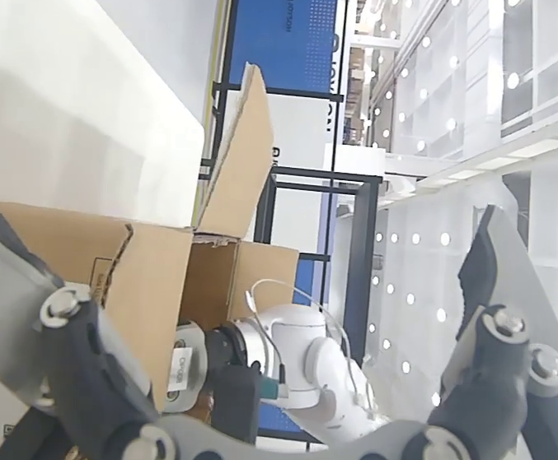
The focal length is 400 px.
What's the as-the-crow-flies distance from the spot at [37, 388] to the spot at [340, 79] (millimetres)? Close to 3580 millimetres.
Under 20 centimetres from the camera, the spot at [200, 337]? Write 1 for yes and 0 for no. 0
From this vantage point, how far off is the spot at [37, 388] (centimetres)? About 8.8 centimetres.
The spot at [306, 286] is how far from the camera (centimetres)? 336.5 centimetres.
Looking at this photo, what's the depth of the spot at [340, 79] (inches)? That's 131.8 inches.
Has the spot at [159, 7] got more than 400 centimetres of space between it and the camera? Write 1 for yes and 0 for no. 0
